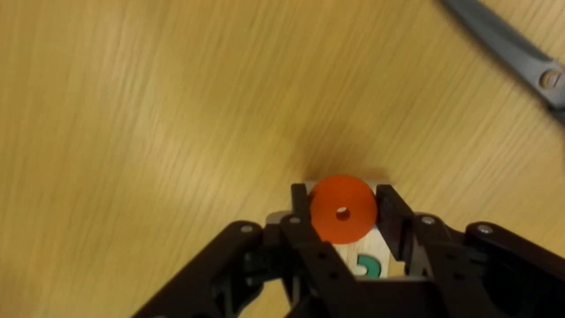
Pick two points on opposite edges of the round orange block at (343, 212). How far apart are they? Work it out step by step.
Real size: about 3.6 cm
Edge pixels: (340, 175), (347, 243)
Size in pixels = sqrt((347 - 340)^2 + (243 - 175)^2) = 68 px
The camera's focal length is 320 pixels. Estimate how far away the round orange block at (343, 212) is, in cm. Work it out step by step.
Distance from the camera = focal length * real size / size in pixels = 320 * 3.6 / 68 = 16.9 cm
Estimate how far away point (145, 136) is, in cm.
18.0
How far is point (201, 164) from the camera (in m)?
0.188
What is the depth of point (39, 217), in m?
0.201
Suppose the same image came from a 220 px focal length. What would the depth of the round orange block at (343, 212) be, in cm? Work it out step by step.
Distance from the camera = focal length * real size / size in pixels = 220 * 3.6 / 68 = 11.6 cm
